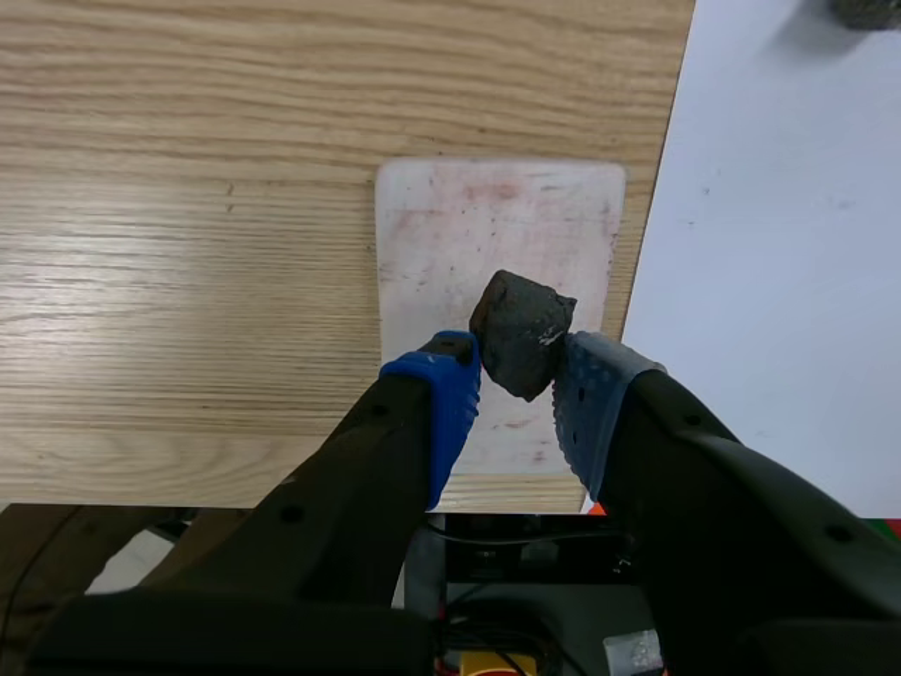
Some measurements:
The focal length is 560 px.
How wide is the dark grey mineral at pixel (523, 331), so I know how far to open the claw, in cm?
2.5 cm
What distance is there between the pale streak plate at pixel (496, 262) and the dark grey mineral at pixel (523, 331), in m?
0.021 m
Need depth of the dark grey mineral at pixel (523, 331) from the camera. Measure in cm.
13.2 cm
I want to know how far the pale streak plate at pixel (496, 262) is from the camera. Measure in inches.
5.6 in
